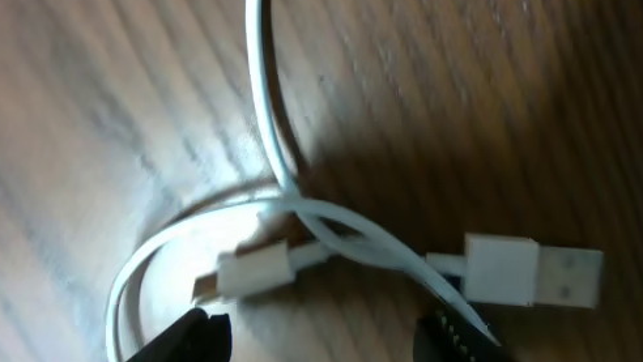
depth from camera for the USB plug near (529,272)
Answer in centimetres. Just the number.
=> 9.0
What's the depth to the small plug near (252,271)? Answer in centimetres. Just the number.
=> 10.1
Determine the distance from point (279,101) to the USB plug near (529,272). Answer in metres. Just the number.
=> 0.065
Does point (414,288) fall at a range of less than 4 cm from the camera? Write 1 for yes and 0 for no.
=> 0
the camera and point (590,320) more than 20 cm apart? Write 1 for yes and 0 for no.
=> 0
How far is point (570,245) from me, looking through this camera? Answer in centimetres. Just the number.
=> 8.8
